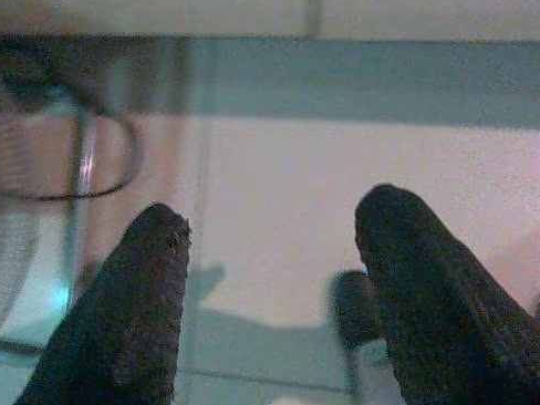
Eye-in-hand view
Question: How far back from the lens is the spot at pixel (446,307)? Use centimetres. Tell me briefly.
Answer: Approximately 7.1 centimetres.

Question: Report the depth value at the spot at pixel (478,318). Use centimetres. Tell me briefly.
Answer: About 6.6 centimetres from the camera.

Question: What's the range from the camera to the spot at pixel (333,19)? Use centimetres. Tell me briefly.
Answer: It's roughly 49.4 centimetres from the lens.

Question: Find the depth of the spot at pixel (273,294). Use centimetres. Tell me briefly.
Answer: About 64.1 centimetres from the camera.

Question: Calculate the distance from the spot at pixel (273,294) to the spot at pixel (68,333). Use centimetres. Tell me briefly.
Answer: I'd say 58.7 centimetres.

